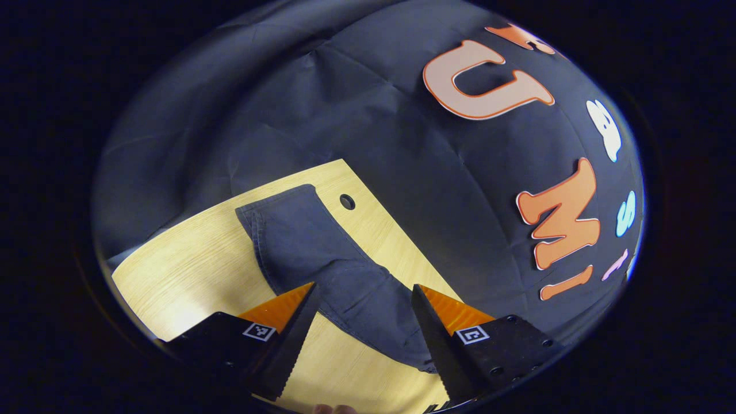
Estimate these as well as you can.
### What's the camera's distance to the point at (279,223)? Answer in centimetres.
35.5 cm

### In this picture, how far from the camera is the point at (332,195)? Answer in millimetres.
546 mm

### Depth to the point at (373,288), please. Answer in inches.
16.7 in

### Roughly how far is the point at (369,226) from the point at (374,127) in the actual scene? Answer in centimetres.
38.2 cm

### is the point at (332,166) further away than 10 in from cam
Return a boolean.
true

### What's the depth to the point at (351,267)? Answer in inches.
16.5 in

